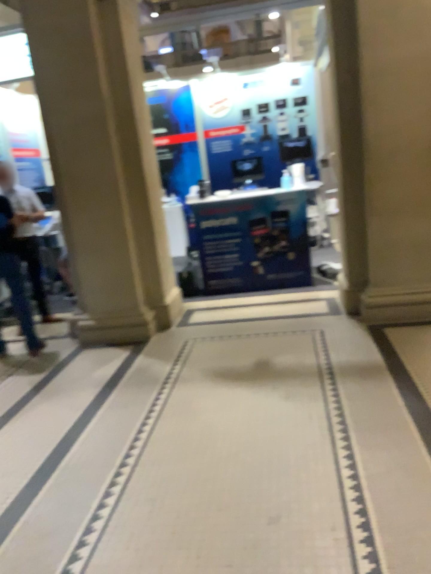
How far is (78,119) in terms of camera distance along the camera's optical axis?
4.18 metres

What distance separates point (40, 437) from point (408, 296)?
9.97 feet

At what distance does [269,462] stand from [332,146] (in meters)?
2.85

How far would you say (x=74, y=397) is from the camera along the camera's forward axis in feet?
11.2

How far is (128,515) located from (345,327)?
8.31ft

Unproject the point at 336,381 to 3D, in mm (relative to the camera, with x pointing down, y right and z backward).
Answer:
(652, 792, -3148)

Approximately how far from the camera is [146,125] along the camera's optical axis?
4.47 metres

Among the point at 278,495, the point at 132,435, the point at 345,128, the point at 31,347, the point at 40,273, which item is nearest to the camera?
the point at 278,495

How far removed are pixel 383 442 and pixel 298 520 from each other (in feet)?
2.30

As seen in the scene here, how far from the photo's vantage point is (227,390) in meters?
3.24

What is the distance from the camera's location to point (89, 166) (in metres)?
4.23

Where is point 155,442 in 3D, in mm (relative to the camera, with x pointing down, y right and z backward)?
(906, -335, -2730)

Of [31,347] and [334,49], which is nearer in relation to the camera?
[334,49]

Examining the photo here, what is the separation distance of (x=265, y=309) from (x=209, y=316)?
1.80 ft

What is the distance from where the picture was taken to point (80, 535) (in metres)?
2.08

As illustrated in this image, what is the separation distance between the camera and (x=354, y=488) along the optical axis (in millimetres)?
2139

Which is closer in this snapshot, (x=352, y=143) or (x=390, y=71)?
(x=390, y=71)

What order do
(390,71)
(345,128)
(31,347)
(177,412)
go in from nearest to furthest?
(177,412) → (390,71) → (345,128) → (31,347)

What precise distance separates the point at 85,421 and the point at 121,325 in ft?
5.21

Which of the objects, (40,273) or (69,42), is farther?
(40,273)

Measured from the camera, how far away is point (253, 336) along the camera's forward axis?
4.16 meters

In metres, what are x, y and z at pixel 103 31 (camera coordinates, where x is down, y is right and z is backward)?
(-2.09, -0.93, -4.07)

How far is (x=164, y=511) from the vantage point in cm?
216
